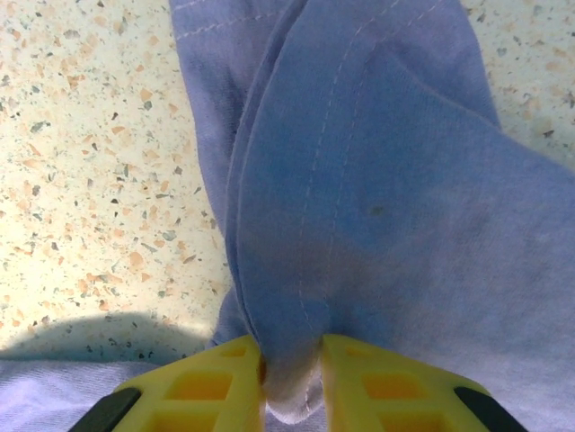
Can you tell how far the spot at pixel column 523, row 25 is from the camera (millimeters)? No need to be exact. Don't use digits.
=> eighty-three millimetres
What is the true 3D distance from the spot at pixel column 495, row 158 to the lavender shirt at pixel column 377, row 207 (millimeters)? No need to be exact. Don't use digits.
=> thirty millimetres
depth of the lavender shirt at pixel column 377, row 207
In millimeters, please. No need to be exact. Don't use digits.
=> eighty-eight millimetres
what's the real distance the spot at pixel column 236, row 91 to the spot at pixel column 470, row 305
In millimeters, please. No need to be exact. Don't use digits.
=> eighty-one millimetres
